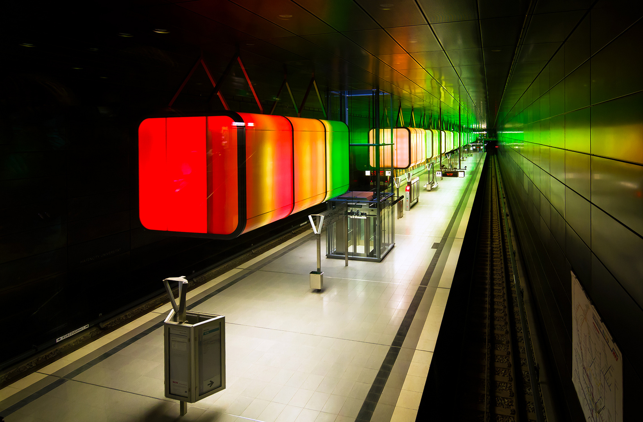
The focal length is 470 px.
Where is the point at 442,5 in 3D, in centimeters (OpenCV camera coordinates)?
(86, -147, 332)

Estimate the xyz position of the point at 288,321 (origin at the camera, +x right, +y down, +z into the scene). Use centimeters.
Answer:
(-50, 168, 704)

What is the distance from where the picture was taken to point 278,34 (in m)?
4.14

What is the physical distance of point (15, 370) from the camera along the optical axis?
549 centimetres

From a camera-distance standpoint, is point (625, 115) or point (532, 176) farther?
point (532, 176)

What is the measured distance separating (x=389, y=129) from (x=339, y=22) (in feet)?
25.0

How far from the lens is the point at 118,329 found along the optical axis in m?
6.75

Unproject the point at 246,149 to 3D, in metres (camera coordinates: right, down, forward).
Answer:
(-0.62, -0.51, 3.85)

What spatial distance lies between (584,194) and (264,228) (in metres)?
9.85

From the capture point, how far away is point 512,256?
510 inches

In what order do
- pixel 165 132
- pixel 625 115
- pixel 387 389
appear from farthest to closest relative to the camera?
pixel 387 389, pixel 165 132, pixel 625 115

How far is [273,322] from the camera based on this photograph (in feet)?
23.0

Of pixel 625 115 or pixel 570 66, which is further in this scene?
pixel 570 66

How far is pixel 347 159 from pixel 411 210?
11246 millimetres

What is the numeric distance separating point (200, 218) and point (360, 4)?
2.05 m

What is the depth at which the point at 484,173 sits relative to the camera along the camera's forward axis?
36906mm

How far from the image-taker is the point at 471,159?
171 feet

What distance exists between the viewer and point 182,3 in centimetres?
316

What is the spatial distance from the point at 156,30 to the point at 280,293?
5.41m

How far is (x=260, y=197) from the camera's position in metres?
4.16

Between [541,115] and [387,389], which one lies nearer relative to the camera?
[387,389]

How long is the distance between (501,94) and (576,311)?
377 inches

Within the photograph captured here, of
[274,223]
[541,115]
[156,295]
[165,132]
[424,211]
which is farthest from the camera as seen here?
[424,211]
